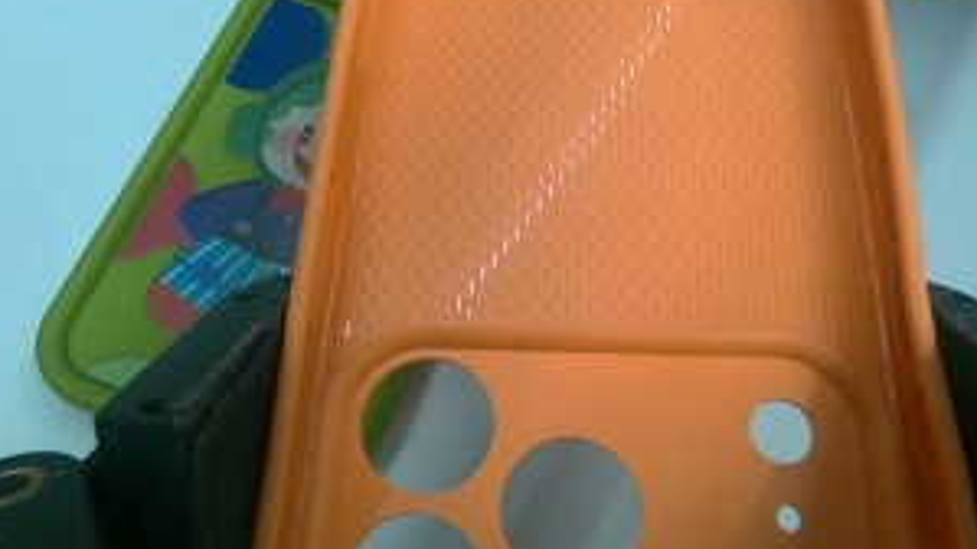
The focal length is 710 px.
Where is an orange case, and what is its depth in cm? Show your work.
Position in the image: (609, 227)
Edges: (302, 267), (919, 267)
Size in the image = 919 - 302 = 617 px
Real size ≈ 7.0 cm
Distance from the camera = focal length · real size / size in the image = 710 · 7.0 / 617 = 8.1 cm
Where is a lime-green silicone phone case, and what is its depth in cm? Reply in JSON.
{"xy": [197, 236], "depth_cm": 15.9}
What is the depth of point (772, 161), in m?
0.092
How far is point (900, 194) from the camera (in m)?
0.082
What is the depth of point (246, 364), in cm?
7.1
